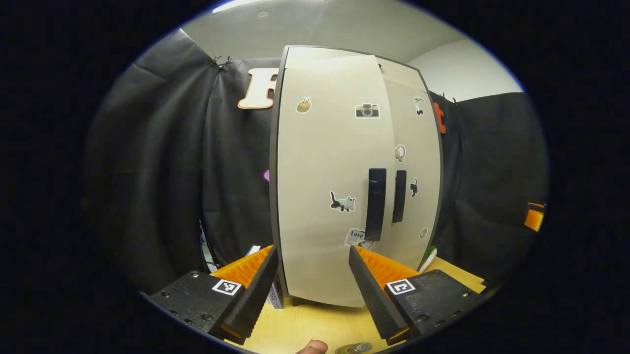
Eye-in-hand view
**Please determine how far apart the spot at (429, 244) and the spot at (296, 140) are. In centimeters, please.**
55.4

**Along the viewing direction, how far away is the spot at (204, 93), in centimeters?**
51.3

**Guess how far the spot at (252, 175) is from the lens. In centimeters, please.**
68.6

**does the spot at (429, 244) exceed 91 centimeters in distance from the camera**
no

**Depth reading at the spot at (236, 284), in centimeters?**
6.6

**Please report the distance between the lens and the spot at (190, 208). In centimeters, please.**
49.2

